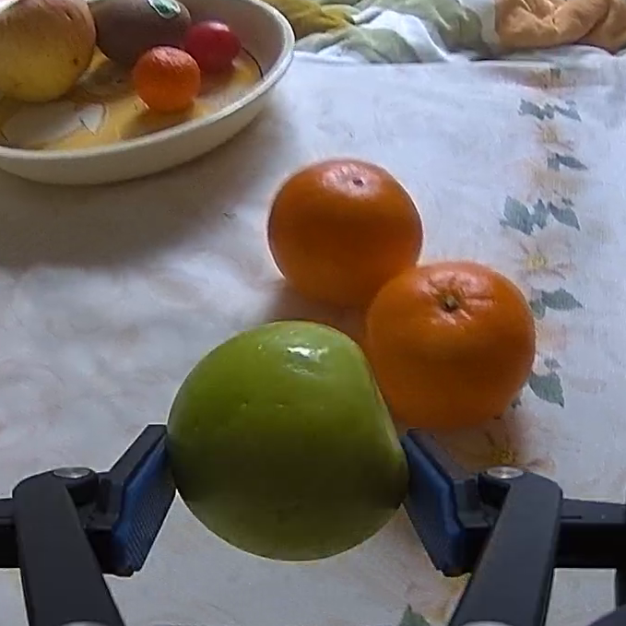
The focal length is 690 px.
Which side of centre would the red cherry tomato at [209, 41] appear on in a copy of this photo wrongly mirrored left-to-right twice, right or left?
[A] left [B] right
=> [A] left
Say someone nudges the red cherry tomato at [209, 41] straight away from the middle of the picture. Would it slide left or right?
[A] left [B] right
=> [A] left
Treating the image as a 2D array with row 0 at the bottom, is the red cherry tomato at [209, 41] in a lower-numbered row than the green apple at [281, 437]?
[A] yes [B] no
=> [B] no
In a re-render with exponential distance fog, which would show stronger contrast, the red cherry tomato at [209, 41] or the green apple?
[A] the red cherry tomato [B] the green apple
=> [B] the green apple
